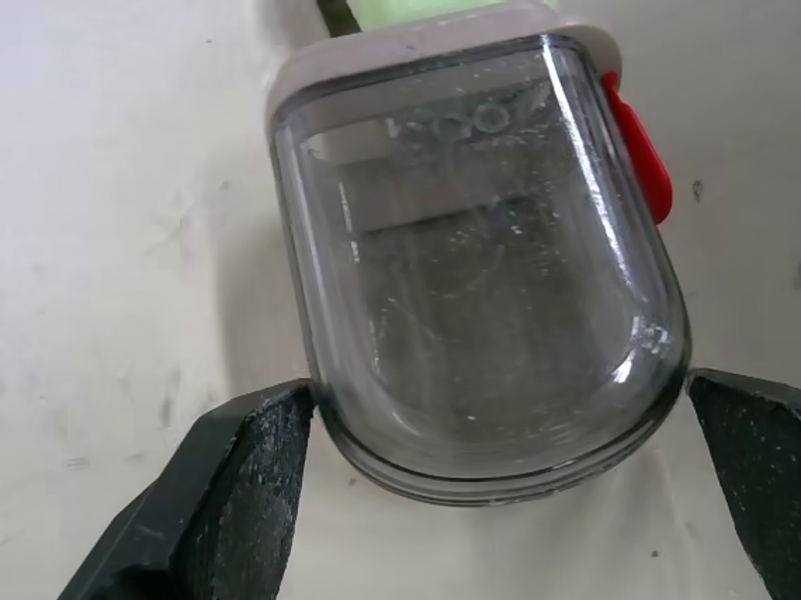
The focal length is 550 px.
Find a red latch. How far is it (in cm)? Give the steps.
Location: (651, 172)
Edges: (614, 74), (667, 214)
Apparent size = √((667 - 614)² + (214 - 74)²) = 150 px
Physical size ≈ 3.0 cm
Distance from the camera = focal length × physical size / apparent size = 550 × 3.0 / 150 = 11.0 cm
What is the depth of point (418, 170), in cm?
9.7
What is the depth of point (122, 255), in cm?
14.2
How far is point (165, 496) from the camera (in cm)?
6.2
